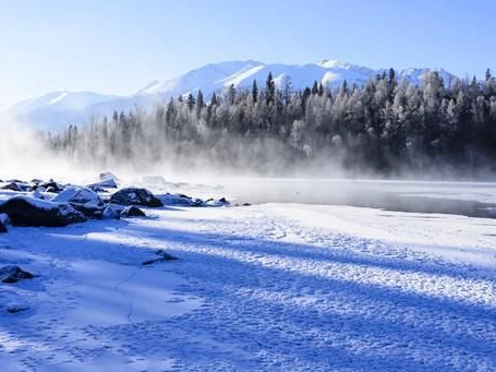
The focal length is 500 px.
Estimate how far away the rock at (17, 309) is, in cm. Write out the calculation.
Opposite edges: (5, 309), (29, 307)
Actual size ≈ 40.4 cm
Size in the image = √((29 - 5)² + (309 - 307)²) = 24 px
Depth = focal length · actual size / size in the image = 500 · 40.4 / 24 = 841.7 cm
